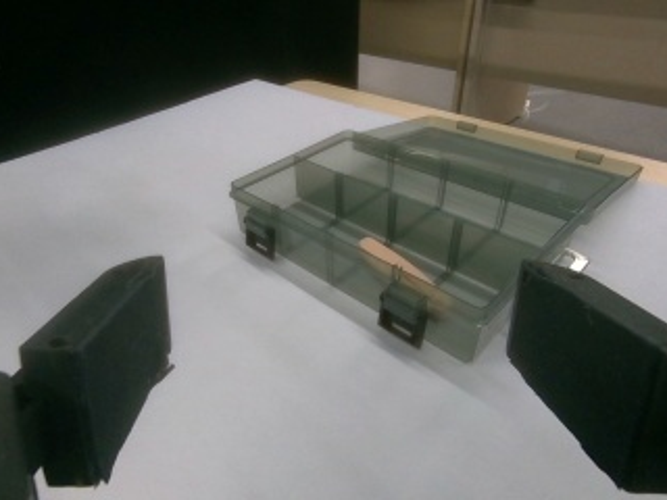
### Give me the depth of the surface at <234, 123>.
Maybe 51.5 cm.

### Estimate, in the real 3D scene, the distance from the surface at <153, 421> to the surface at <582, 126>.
Straight line: 213.6 cm.

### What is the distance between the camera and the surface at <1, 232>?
34.9 cm from the camera.

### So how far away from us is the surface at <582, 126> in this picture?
194.1 cm, roughly.

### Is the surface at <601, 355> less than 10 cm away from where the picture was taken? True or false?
True

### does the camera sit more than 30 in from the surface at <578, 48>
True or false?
True

